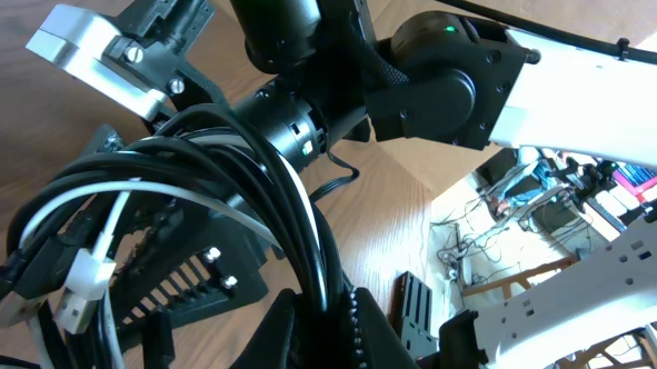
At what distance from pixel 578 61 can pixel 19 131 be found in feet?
1.638

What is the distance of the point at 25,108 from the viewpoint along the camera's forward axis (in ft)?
1.303

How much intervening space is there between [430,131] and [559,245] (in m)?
3.900

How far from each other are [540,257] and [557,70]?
3.892 m

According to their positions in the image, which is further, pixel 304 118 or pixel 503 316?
pixel 503 316

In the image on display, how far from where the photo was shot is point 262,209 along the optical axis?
105mm

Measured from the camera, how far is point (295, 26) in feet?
0.606

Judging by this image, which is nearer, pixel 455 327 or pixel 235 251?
pixel 235 251

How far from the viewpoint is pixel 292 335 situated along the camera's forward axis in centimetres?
7.5

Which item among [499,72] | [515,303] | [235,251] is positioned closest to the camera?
[235,251]

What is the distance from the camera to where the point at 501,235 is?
3.456 m

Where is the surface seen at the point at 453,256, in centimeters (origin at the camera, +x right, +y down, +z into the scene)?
(92.3, 53.2, 268.7)

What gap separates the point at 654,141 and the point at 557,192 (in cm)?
235.4

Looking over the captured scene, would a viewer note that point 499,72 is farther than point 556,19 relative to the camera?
No

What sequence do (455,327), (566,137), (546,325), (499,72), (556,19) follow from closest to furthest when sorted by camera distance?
(499,72)
(566,137)
(546,325)
(455,327)
(556,19)

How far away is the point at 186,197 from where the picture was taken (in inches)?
4.95

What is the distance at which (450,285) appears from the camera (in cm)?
242.8

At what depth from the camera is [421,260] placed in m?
0.718

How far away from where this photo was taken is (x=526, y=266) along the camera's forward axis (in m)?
3.338

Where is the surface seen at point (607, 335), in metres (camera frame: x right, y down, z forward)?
(0.239, 0.129, 0.309)

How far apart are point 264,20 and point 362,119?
0.087 metres

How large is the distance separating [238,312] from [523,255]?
3684 millimetres

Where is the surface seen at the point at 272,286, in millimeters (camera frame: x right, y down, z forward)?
(-71, 130, 462)
